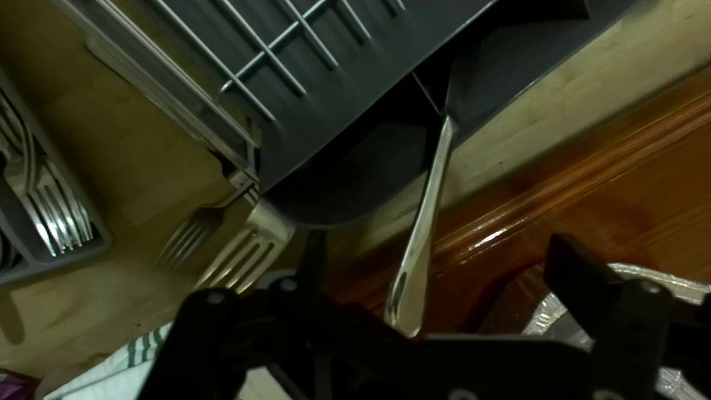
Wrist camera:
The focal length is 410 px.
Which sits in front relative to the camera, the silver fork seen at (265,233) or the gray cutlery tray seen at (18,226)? The silver fork.
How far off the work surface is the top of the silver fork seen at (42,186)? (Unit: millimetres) 38 millimeters.
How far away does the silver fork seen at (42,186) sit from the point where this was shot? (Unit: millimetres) 300 millimeters.
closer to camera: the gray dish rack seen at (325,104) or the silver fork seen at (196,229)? The gray dish rack.
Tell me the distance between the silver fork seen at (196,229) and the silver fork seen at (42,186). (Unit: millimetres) 121 millimeters.
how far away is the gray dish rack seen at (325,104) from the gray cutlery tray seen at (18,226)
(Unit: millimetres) 252 millimeters.
